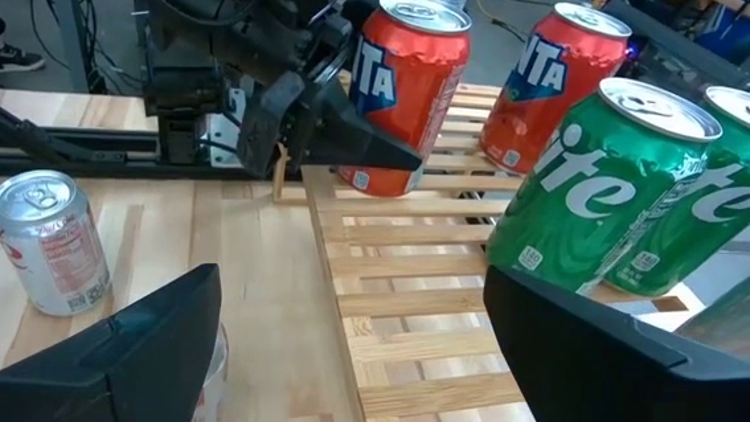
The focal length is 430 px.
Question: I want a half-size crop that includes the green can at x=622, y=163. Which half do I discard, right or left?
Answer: Left

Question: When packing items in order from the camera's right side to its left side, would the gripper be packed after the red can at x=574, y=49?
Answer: Yes

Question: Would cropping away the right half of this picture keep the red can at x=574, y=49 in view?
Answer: No

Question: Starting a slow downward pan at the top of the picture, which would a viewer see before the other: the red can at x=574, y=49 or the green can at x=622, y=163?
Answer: The red can

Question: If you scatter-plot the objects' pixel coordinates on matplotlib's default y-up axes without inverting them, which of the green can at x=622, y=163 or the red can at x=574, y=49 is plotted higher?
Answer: The green can

